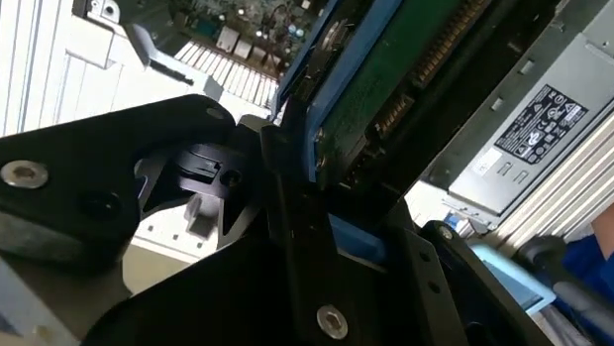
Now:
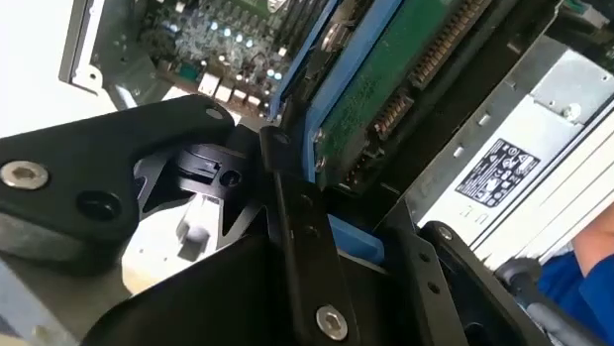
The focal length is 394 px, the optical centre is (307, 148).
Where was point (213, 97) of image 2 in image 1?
[231, 55]
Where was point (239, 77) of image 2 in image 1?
[258, 34]
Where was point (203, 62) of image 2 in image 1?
[221, 17]
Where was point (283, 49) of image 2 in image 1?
[307, 1]
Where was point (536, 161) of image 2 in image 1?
[583, 110]
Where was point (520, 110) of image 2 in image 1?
[569, 53]
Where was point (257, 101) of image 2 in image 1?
[278, 60]
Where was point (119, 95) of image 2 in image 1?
[136, 36]
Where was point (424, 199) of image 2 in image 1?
[459, 157]
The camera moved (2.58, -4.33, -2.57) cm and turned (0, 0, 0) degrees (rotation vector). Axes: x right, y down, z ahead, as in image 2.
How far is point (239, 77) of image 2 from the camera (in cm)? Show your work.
Same point in image 1: (258, 34)
Lens distortion: small
Without the rotation = (258, 34) rotated by (0, 0, 0) degrees = (258, 34)
Parallax in y = 34 - 77 = -43 px
Pixels from centre = 34 - 148 = -114 px
Depth = (focal length * move down - pixels from centre * move ahead) / parallax = (394 * (-4.33) - (-114) * (-2.57)) / (-43) = (-1706.02 - 292.98) / (-43) = -1999 / (-43) = 46.5 cm
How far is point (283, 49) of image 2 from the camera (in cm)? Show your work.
Same point in image 1: (307, 1)
Lens distortion: small
Without the rotation = (307, 1) rotated by (0, 0, 0) degrees = (307, 1)
Parallax in y = 1 - 49 = -48 px
Pixels from centre = 1 - 148 = -147 px
Depth = (focal length * move down - pixels from centre * move ahead) / parallax = (394 * (-4.33) - (-147) * (-2.57)) / (-48) = (-1706.02 - 377.79) / (-48) = -2083.81 / (-48) = 43.4 cm
